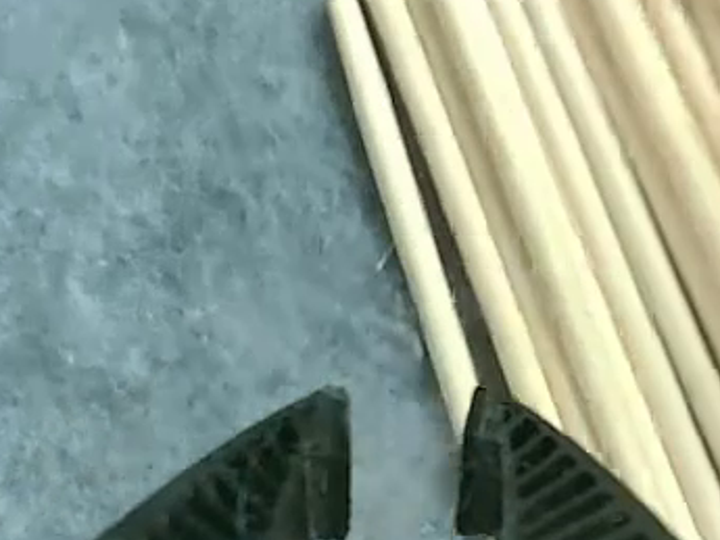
- camera to the spot at pixel x=334, y=501 distance pls
No need to be exact.
- around 12 centimetres
- Find the real distance, not the image one, between the spot at pixel x=334, y=501 and the spot at pixel x=201, y=255. No need to be exact.
- around 5 centimetres
- Guess how far the spot at pixel x=514, y=365 is from the lens. No need to be exact.
- around 15 centimetres
- How far is the spot at pixel x=518, y=453 to the spot at pixel x=622, y=9? No need to be exact.
- around 8 centimetres
- For this image, determine the depth of the spot at pixel x=410, y=207. No need to be exact.
- around 15 centimetres
- From the camera, how far is the spot at pixel x=201, y=255? No need to be exact.
- around 15 centimetres
- the spot at pixel x=518, y=453 vs the spot at pixel x=622, y=9, which is further away
- the spot at pixel x=622, y=9
